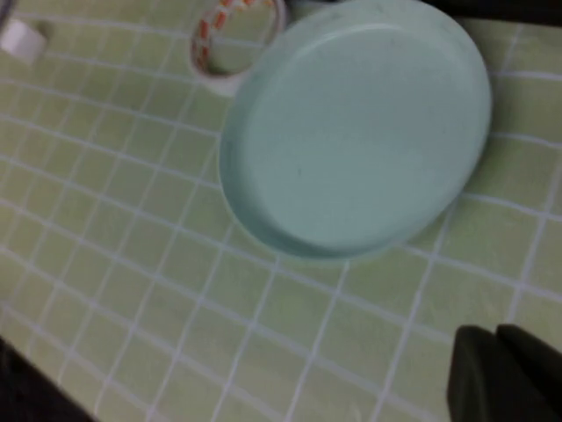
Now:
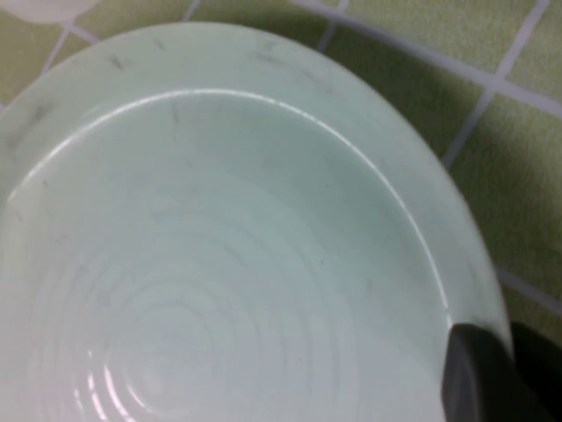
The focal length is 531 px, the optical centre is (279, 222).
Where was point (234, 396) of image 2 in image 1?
[348, 208]
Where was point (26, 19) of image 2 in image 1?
[221, 95]
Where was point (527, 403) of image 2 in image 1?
on the gripper
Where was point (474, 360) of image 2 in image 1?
on the gripper
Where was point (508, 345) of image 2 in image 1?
on the gripper
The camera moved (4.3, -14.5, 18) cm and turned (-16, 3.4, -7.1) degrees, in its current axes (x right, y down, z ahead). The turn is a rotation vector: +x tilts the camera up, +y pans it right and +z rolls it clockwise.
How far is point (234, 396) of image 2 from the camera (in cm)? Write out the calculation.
Match in image 1: (348, 208)
Lens distortion: small
Corrected for the turn = (348, 208) rotated by (16, -3.4, 7.1) degrees = (329, 63)
Parallax in y = 63 - 396 = -333 px
Pixels from centre = 63 - 222 = -159 px
Depth = (focal length * move down - pixels from centre * move ahead) / parallax = (531 * (-14.5) - (-159) * 18) / (-333) = (-7699.5 - (-2862)) / (-333) = -4837.5 / (-333) = 14.5 cm
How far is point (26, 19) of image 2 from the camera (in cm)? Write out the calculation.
Match in image 1: (221, 95)
Lens distortion: small
Corrected for the turn = (221, 95) rotated by (16, -3.4, 7.1) degrees = (208, -89)
Parallax in x = 208 - 26 = 182 px
Pixels from centre = 208 - 279 = -71 px
Depth = (focal length * move right - pixels from centre * move ahead) / parallax = (531 * 4.3 - (-71) * 18) / 182 = (2283.3 - (-1278)) / 182 = 3561.3 / 182 = 19.6 cm
